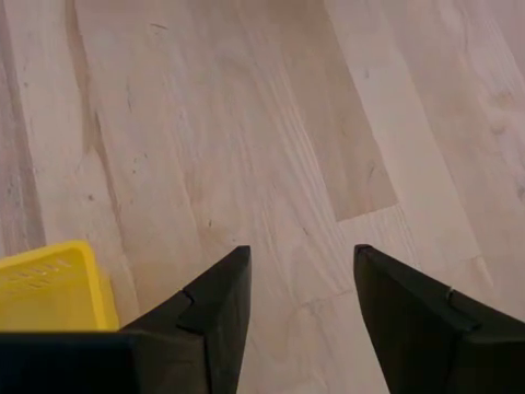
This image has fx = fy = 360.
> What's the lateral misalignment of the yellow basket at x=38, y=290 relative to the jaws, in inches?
About 5.7 inches to the left, I think.
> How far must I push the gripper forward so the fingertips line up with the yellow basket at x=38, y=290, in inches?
3.0 inches ahead.
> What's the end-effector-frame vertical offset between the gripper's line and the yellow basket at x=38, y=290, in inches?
2.6 inches down in the tool frame.
